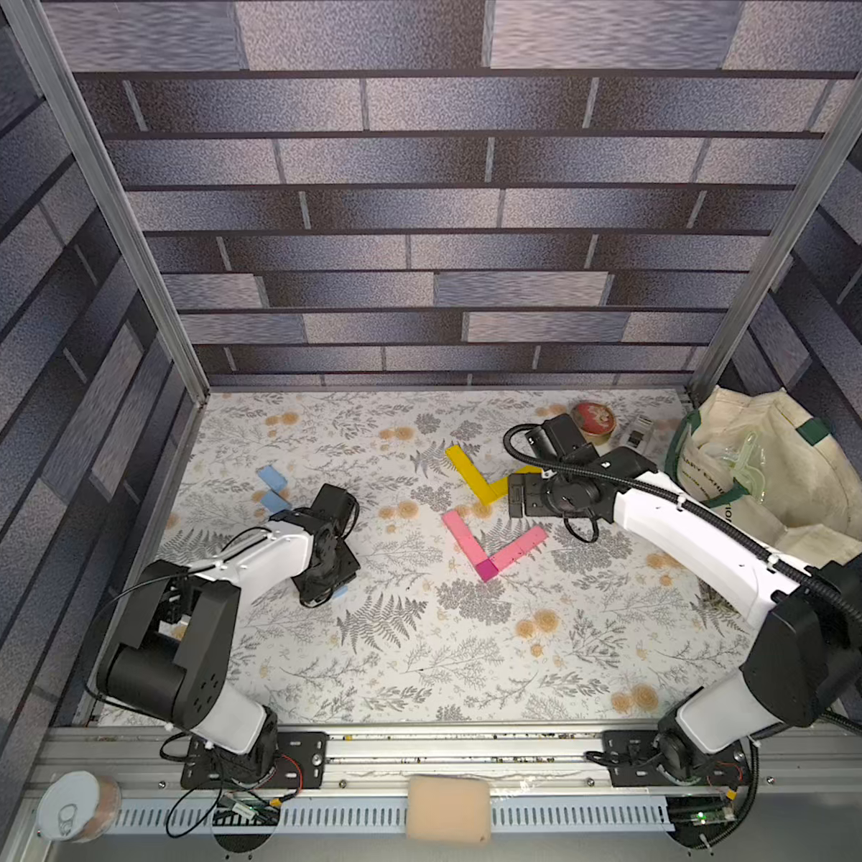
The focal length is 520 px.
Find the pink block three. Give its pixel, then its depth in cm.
(471, 545), 97.1 cm
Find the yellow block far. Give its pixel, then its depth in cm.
(461, 461), 109.7 cm
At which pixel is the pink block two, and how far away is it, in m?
(508, 555), 0.961 m
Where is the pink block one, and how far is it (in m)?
(529, 541), 0.980 m
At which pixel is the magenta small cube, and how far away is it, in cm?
(487, 569), 94.2 cm
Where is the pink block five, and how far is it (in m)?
(457, 527), 1.004 m
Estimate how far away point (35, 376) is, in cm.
74.3
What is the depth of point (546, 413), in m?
1.196
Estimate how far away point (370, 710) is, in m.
0.802
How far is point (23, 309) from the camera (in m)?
0.717
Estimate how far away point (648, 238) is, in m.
0.989
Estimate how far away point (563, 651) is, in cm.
85.8
